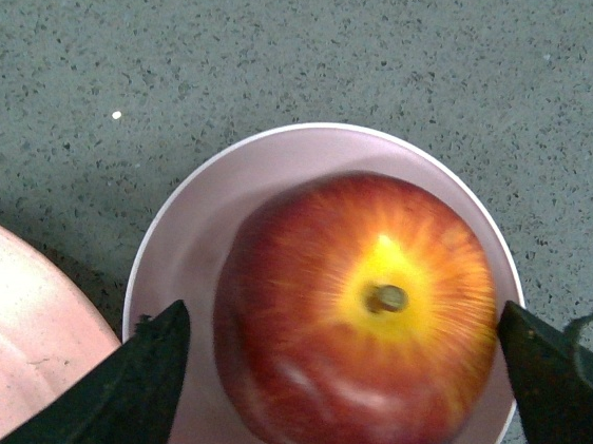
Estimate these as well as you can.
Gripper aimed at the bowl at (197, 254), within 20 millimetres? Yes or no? No
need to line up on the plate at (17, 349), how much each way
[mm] Left: 100 millimetres / down: 30 millimetres
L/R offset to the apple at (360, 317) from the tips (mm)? Right: 3 millimetres
